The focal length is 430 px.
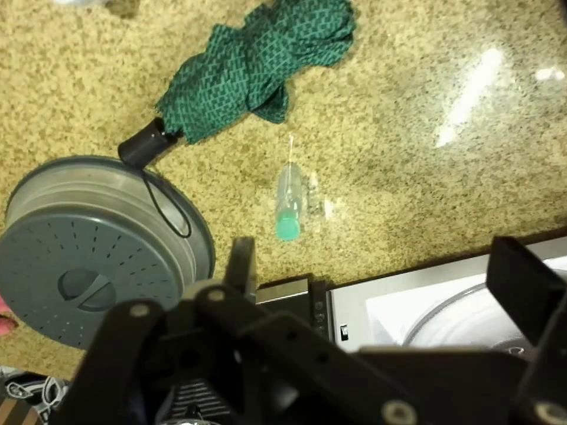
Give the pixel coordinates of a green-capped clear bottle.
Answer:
[287, 203]

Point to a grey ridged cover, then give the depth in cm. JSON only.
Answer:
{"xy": [86, 272], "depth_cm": 49.5}

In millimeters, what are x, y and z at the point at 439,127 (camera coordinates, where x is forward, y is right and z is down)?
(472, 172, -93)

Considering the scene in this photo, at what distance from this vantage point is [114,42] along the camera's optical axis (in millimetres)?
439

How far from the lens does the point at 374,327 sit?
522 millimetres

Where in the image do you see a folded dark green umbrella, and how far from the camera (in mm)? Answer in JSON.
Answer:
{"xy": [257, 65], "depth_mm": 387}

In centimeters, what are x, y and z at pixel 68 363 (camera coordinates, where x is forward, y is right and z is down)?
(70.0, -34.3, 24.2)

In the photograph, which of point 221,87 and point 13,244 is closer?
point 221,87

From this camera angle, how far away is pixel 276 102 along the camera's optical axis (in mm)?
438

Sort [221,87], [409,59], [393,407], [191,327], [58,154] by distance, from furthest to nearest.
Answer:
[58,154]
[409,59]
[221,87]
[191,327]
[393,407]

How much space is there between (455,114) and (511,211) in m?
0.15

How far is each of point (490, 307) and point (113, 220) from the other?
1.517 feet

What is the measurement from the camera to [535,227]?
0.54m

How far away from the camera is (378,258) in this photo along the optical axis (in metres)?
0.57

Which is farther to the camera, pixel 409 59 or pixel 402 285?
pixel 402 285

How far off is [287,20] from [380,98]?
13.8cm

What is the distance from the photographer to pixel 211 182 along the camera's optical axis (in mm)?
519

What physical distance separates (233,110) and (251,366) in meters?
0.35

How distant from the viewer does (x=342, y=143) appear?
485 millimetres

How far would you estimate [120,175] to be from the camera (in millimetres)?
495
